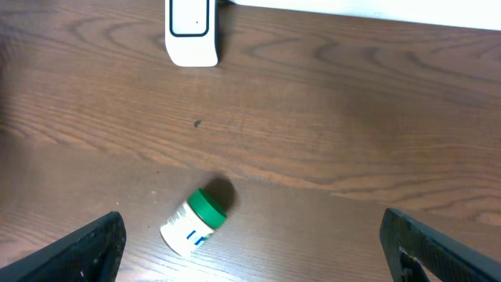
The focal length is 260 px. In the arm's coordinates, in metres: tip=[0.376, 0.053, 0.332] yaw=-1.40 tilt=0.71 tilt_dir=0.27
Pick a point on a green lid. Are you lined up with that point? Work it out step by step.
Green lid: pixel (209, 211)
Going straight down, the gripper lands at: (266, 218)
Offset right in the image ≈ -0.084 m
Offset up in the image ≈ 0.009 m
Image right, in the arm's axes = (cos(yaw), sin(yaw)) = (cos(-1.40), sin(-1.40)) = (0.170, -0.985)
Image up, in the arm's axes = (-sin(yaw), cos(yaw)) = (0.985, 0.170)
Move = offset right · image right + offset up · image up = -0.084 · (0.170, -0.985) + 0.009 · (0.985, 0.170) = (-0.005, 0.084) m
New position = tip + move = (0.376, 0.053) + (-0.005, 0.084) = (0.371, 0.137) m
Length of the move = √((-0.005)² + 0.084²) = 0.084 m
Lined up (within 0.02 m)? 0.084 ≥ 0.02, so no
